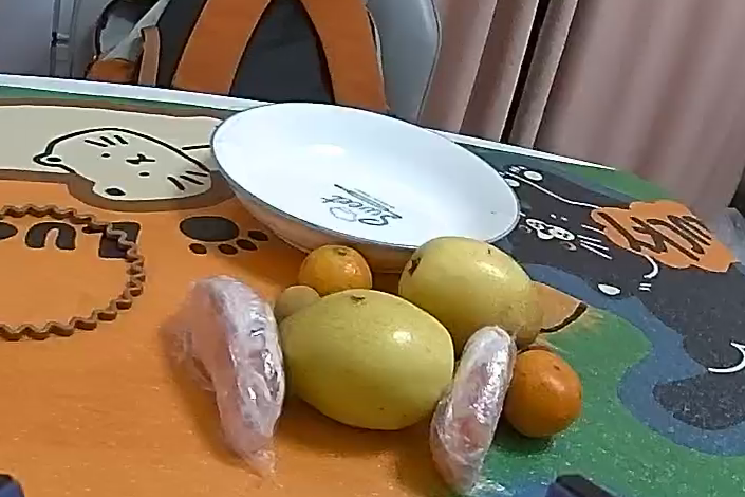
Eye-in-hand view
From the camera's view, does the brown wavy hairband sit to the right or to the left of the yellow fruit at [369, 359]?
left
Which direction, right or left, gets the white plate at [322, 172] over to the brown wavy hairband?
left
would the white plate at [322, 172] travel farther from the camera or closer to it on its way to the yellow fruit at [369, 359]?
closer
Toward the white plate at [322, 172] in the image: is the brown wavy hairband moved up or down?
up
